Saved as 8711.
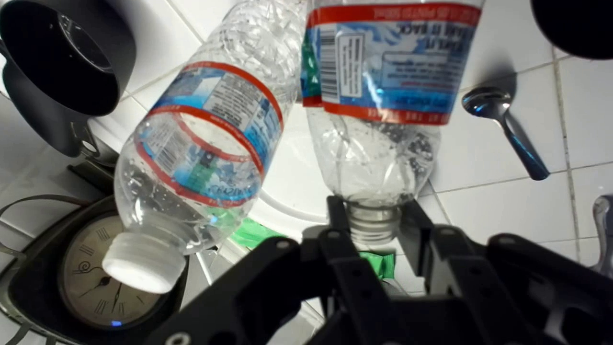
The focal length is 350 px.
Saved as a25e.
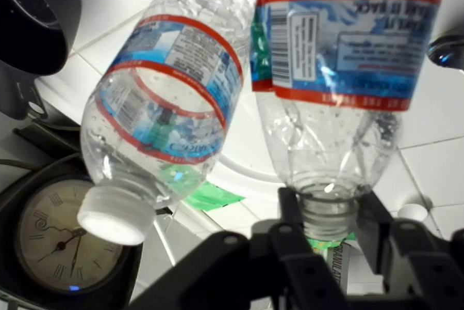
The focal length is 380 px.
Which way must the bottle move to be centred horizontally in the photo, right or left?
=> right
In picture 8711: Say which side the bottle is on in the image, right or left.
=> left
